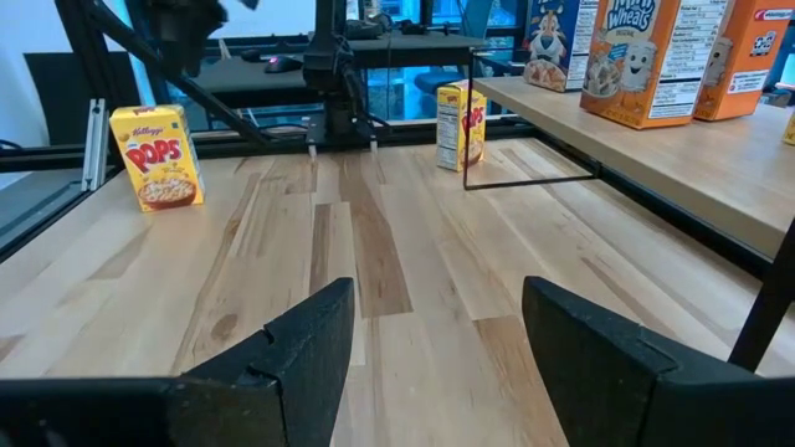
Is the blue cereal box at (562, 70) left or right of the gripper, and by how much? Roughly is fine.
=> right 14 cm
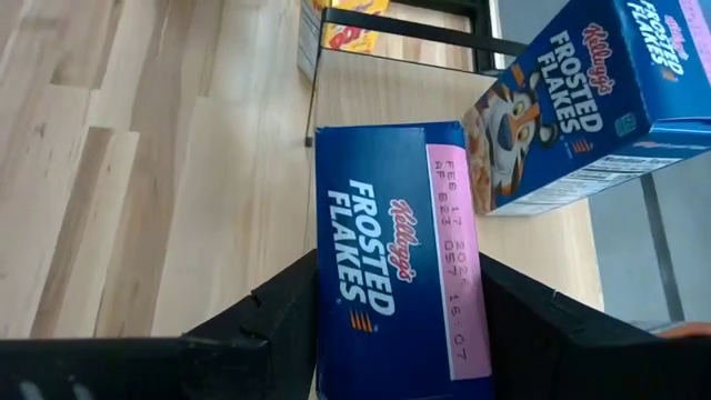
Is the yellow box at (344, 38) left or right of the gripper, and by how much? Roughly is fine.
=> left 3 cm
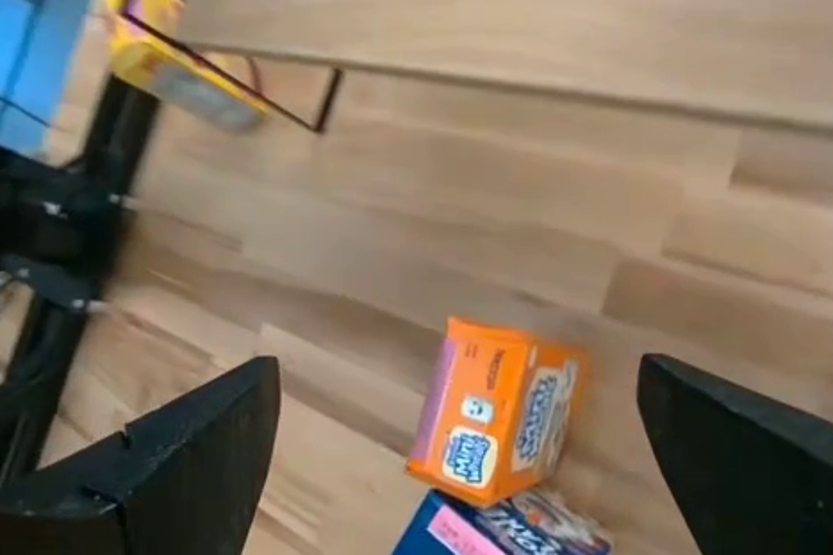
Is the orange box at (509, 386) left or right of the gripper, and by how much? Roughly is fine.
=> right 3 cm
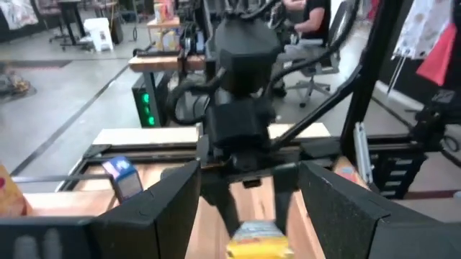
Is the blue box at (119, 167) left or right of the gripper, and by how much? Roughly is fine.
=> left 23 cm
